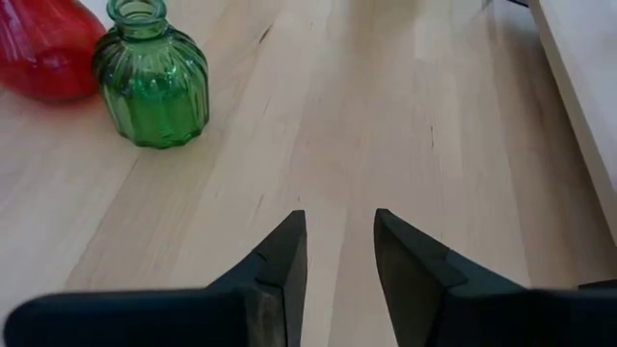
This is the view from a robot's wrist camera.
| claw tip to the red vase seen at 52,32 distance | 8 in |
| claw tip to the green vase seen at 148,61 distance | 5 in |
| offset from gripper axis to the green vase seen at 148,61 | left 4 in, up 2 in |
